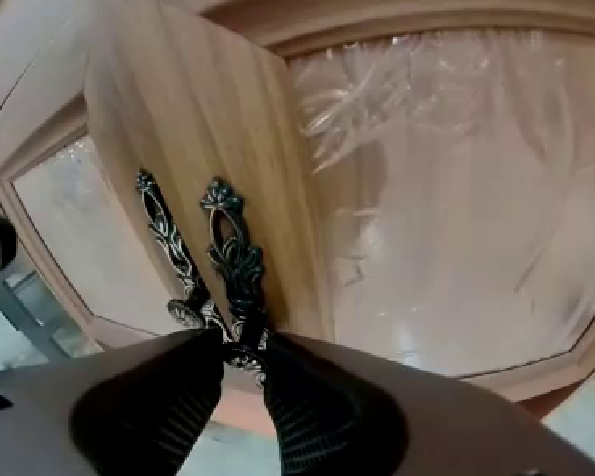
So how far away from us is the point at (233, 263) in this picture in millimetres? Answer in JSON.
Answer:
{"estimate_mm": 98}
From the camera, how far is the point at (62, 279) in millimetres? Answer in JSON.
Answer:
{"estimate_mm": 196}
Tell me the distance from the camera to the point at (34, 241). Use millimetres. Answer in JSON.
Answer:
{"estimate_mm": 168}
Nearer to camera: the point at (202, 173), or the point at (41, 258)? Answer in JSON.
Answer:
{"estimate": "point at (202, 173)"}
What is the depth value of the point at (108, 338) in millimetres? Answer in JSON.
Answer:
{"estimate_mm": 237}
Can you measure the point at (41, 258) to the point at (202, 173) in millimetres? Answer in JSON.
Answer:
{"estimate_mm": 253}
